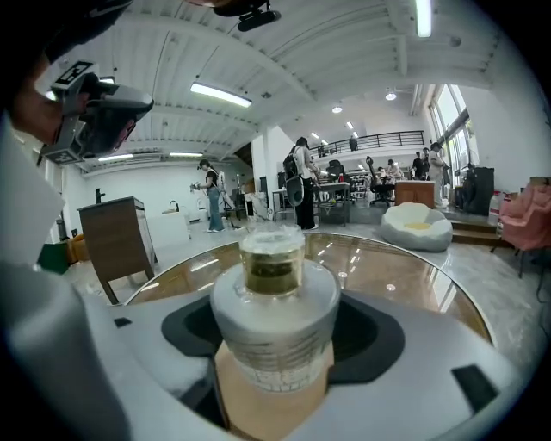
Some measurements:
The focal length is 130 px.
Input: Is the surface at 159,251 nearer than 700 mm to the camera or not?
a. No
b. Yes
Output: a
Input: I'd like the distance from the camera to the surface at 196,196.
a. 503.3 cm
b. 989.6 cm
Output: a
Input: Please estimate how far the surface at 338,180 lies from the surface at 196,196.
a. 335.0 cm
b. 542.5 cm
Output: b
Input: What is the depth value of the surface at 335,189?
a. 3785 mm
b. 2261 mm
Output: b
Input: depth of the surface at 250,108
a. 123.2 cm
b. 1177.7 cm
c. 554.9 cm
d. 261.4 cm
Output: d
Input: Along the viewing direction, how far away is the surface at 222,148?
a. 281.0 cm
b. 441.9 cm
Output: b
